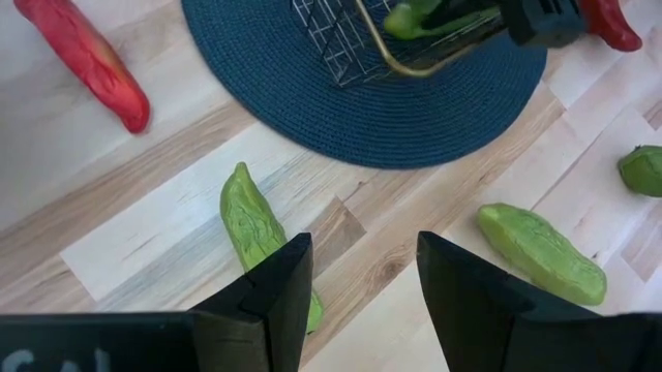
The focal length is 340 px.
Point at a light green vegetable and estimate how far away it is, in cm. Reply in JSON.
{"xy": [520, 234], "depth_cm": 27.2}
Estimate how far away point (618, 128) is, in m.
0.369
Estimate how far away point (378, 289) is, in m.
0.275
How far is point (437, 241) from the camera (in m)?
0.097
